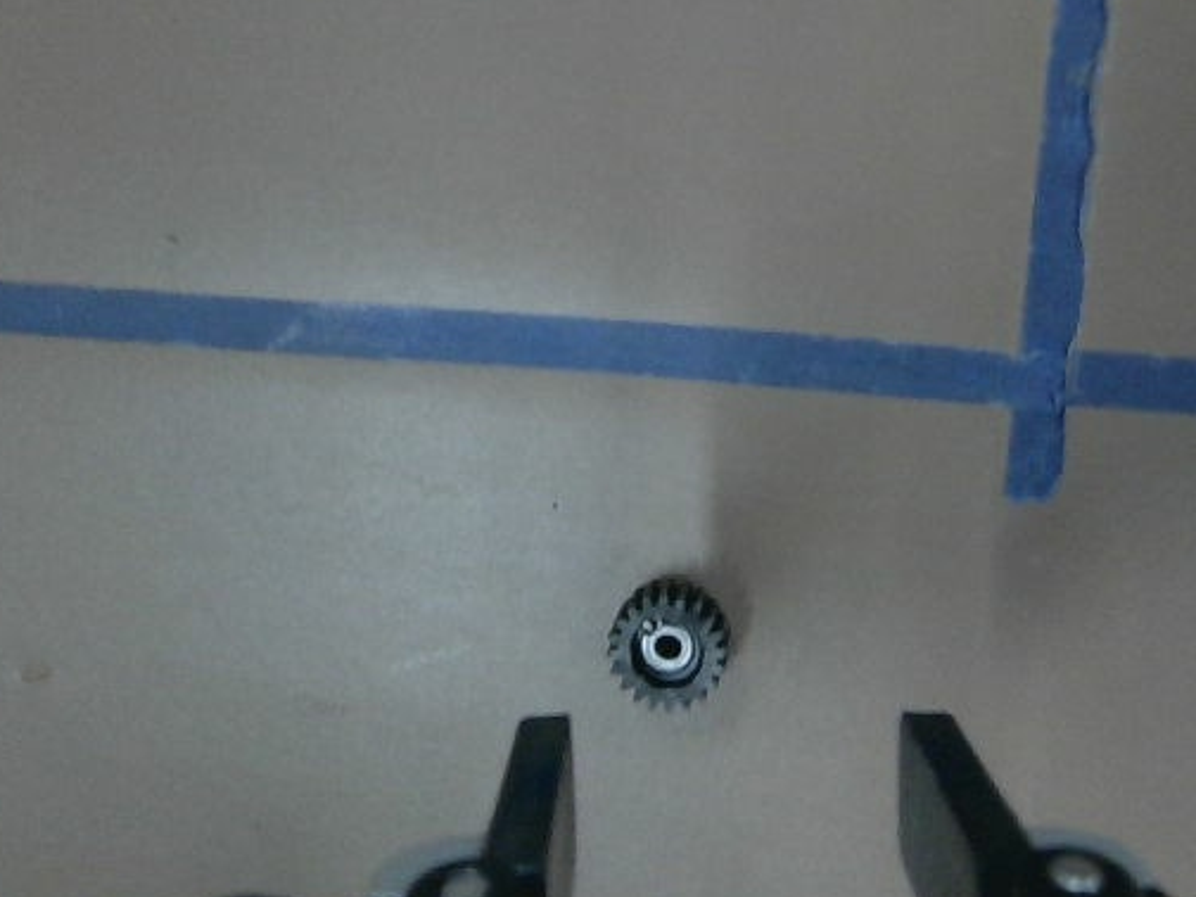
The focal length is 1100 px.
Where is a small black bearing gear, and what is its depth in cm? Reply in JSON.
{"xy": [672, 639], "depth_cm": 20.7}
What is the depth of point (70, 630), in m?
0.227
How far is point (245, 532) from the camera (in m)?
0.221
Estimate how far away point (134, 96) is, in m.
0.214
